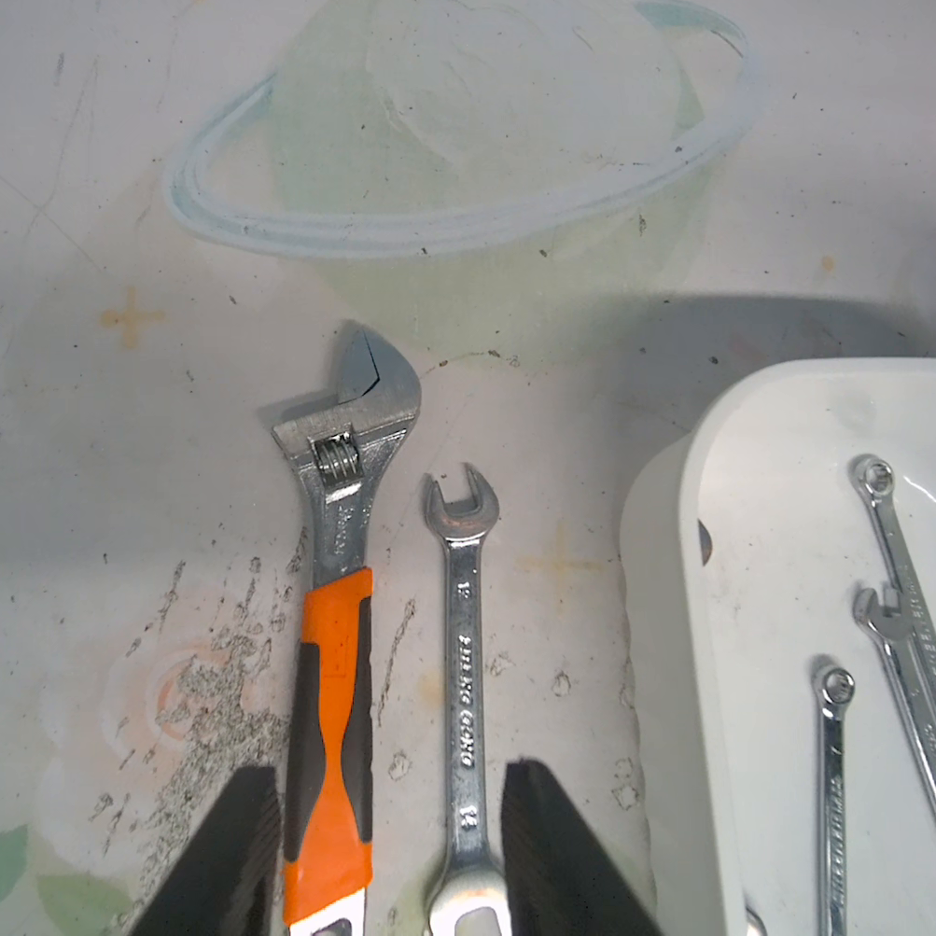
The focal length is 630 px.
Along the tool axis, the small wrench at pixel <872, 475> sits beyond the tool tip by 0.15 m.
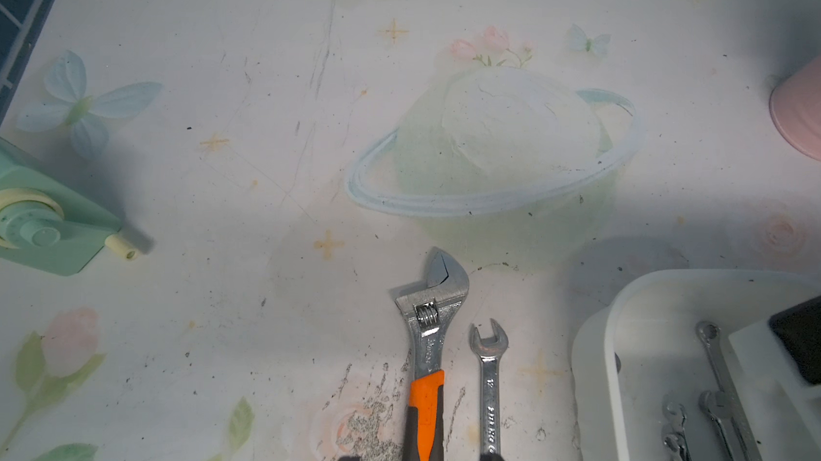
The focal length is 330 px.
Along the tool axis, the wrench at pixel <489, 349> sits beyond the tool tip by 0.13 m.
